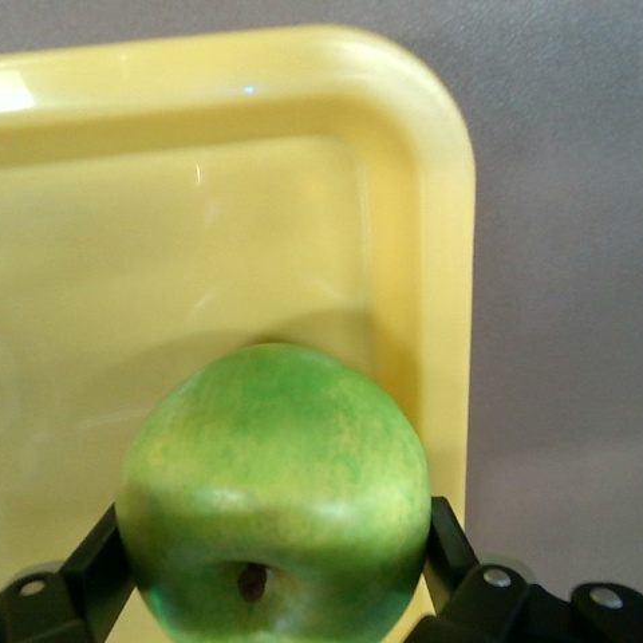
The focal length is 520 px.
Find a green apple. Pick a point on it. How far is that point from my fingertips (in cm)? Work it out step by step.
Where the fingertips would meet: at (281, 512), depth ≈ 16.4 cm
Green apple: at (275, 498), depth ≈ 10.9 cm
Ahead = object depth - fingertip depth = 10.9 - 16.4 = -5.5 cm
Right of the fingertips ≈ 0.2 cm
Down from the fingertips ≈ -2.3 cm
Straight-line distance = √(ahead² + right² + down²) = √((-5.5)² + 0.2² + (-2.3)²) = 6.0 cm
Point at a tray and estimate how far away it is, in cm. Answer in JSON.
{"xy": [114, 215], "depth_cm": 14.7}
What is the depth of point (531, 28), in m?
0.14
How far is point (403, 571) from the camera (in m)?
0.12
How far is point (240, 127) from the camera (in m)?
0.13
